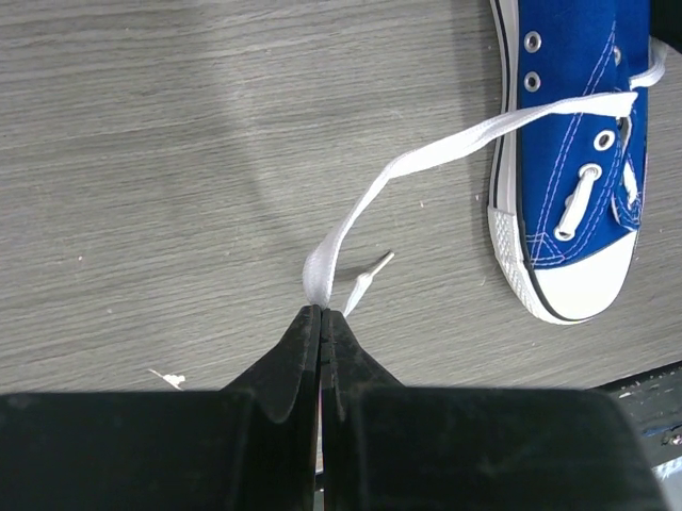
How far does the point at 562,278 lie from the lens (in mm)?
253

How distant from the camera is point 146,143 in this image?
0.202 metres

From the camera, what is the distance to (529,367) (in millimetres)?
332

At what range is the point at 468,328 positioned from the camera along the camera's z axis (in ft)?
0.986

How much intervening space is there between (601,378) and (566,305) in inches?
5.57

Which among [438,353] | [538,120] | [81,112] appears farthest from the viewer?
[438,353]

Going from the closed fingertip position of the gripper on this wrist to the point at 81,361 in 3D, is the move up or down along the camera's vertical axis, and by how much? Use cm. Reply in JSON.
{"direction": "down", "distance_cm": 3.5}

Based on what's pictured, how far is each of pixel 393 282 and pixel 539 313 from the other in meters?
0.087

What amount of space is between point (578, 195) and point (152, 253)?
20.5cm

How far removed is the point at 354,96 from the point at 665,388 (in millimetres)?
367

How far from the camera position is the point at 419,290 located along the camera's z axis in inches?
10.91

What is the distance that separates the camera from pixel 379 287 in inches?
10.55

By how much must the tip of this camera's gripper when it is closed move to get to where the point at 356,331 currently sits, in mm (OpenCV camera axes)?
(17, 26, 125)

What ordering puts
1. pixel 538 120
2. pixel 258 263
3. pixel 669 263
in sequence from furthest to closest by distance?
pixel 669 263 > pixel 258 263 > pixel 538 120

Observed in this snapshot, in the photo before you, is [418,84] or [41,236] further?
[418,84]

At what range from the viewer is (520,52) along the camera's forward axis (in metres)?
0.209

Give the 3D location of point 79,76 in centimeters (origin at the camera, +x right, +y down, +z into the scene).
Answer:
(-10.8, -7.4, 18.4)

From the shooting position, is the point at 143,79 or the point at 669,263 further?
the point at 669,263

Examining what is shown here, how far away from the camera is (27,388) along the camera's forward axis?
226 mm

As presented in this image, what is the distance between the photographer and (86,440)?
3.1 centimetres

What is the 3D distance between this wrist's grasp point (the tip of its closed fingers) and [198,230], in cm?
10.1

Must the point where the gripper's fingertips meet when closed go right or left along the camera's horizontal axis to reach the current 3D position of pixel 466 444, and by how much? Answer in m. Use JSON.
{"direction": "right", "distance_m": 0.017}

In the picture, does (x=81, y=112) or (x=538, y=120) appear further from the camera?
(x=538, y=120)

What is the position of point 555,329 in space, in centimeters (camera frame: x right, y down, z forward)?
(15.0, 5.2, 32.5)

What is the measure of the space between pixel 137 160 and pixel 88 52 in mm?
46

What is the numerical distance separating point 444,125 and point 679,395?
13.48 inches

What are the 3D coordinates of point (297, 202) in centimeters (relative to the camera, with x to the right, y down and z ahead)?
(-2.2, -2.7, 23.3)
